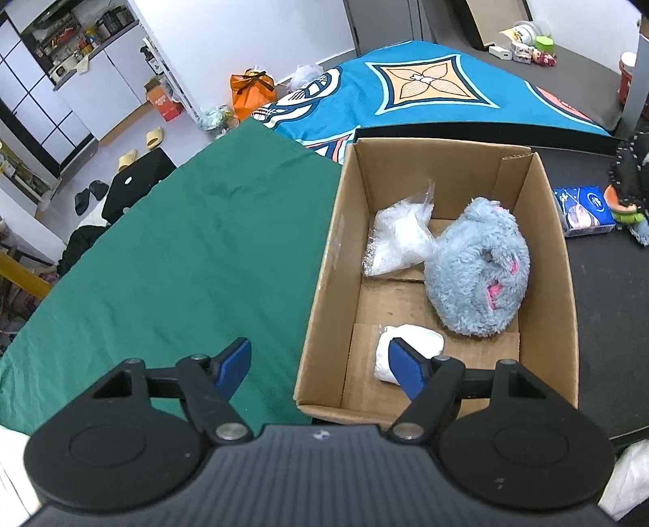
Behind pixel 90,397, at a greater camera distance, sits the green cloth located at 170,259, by 29.3 centimetres.
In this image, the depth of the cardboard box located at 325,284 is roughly 16.4 centimetres.
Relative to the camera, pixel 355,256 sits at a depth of 22.5 centimetres.
